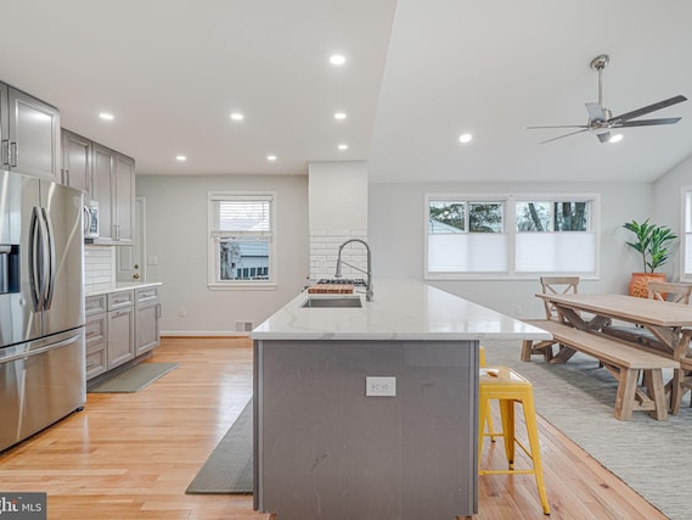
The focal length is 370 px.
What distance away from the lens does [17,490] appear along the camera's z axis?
1.94 m

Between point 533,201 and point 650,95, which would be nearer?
point 650,95

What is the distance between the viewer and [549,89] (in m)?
3.98

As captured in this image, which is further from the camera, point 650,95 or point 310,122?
point 650,95

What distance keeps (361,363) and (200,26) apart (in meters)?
1.86

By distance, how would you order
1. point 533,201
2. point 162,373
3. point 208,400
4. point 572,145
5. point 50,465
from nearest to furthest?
point 50,465 → point 208,400 → point 162,373 → point 572,145 → point 533,201

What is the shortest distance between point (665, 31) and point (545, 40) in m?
1.13

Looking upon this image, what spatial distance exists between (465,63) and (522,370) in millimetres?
3100

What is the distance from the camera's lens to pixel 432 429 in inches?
59.9

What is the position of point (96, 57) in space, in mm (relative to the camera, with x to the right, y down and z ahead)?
(-1476, -1196, 2231)

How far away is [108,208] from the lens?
400 centimetres

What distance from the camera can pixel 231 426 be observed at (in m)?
2.60

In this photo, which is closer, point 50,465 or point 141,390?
point 50,465

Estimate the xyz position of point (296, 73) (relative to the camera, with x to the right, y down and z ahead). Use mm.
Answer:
(-323, -1210, 2429)

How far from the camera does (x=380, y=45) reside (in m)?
2.09

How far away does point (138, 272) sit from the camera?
17.0 ft

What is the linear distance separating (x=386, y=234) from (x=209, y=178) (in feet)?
8.93

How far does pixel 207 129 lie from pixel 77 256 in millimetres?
1536

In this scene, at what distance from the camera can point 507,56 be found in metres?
3.57

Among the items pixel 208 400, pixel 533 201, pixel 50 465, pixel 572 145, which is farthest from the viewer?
pixel 533 201

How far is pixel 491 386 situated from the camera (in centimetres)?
172

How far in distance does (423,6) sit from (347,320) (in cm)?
279

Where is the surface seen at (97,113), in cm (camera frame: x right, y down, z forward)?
(-204, -120, 309)
